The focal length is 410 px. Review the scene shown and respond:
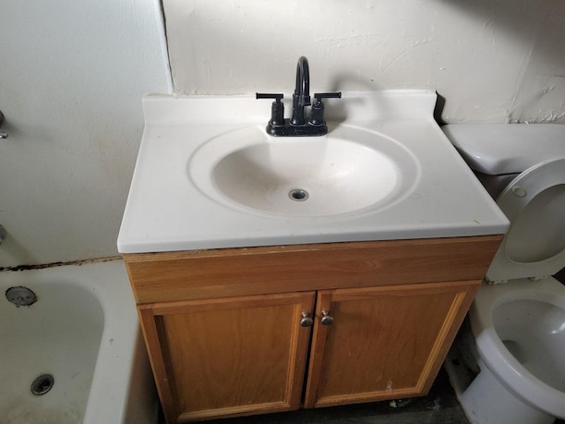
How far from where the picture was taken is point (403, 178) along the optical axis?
88 cm

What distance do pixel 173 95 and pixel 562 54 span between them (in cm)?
96

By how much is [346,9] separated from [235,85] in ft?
0.99

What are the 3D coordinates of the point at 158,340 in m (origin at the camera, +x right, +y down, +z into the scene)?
(-0.26, 0.27, 0.87)

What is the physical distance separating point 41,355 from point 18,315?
154 millimetres

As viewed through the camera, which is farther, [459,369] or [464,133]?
[459,369]

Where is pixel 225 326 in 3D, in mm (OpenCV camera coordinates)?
(-121, 244, 878)

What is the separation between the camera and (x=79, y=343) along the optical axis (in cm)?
132

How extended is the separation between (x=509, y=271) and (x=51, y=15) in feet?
4.22

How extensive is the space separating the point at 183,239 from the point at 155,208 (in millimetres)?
102

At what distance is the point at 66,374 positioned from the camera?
1281 mm

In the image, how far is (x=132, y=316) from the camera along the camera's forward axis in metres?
1.12

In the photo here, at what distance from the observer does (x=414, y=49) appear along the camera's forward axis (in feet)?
3.23

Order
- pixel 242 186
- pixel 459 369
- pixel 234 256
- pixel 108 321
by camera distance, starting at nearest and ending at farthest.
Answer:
pixel 234 256
pixel 242 186
pixel 108 321
pixel 459 369

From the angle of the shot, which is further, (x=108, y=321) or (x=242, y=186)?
(x=108, y=321)

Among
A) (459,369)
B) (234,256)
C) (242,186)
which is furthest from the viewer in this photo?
(459,369)

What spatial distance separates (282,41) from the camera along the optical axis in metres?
0.94

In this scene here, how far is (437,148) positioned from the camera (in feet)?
3.19

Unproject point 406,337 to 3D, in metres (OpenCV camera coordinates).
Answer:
(0.30, 0.30, 1.00)

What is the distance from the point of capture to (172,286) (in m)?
0.77

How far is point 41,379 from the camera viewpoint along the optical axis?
127cm

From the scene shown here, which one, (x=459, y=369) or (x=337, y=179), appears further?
(x=459, y=369)

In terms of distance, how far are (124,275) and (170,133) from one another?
0.50 metres
